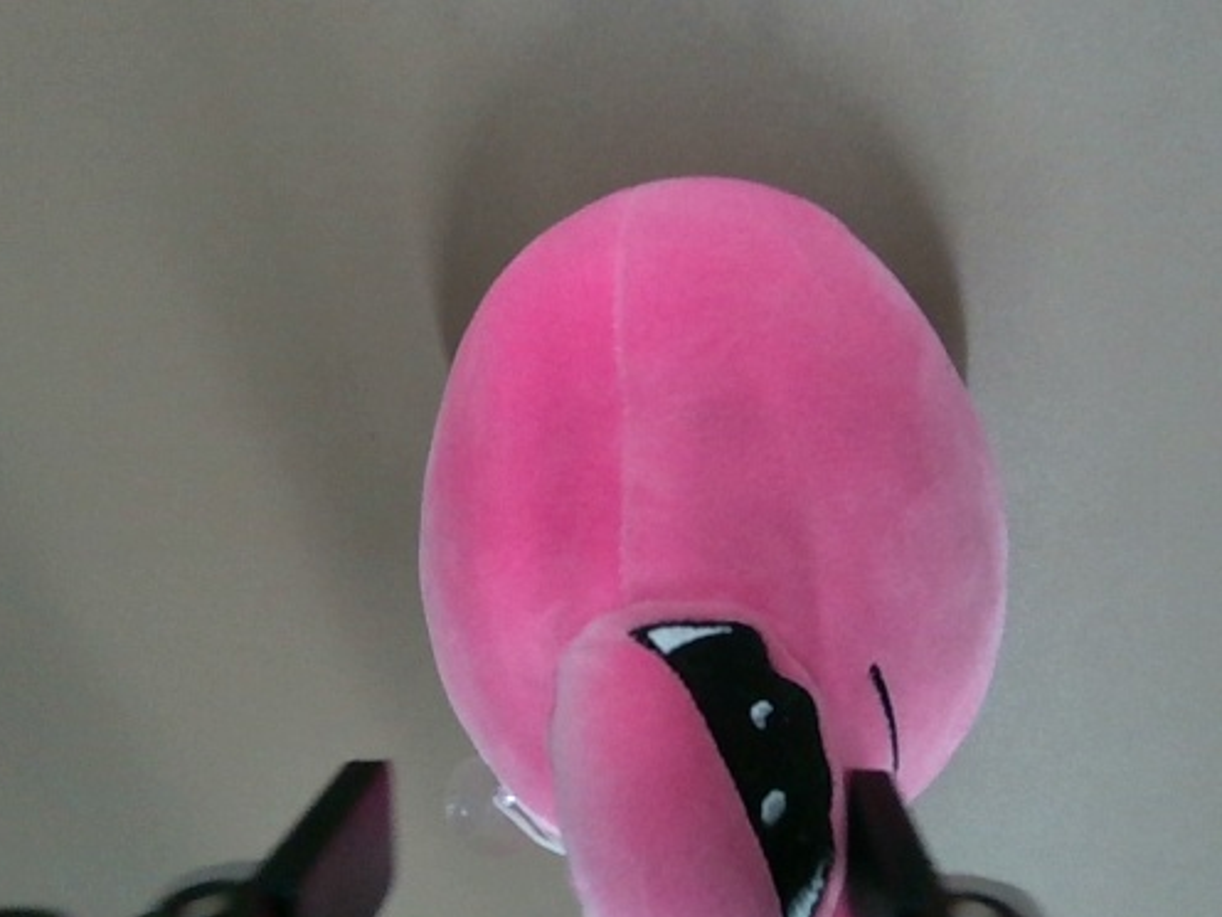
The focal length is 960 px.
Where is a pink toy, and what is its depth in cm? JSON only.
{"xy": [715, 513], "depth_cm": 16.7}
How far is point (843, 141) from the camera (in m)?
0.238
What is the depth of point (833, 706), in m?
0.168
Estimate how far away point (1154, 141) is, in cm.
22.6
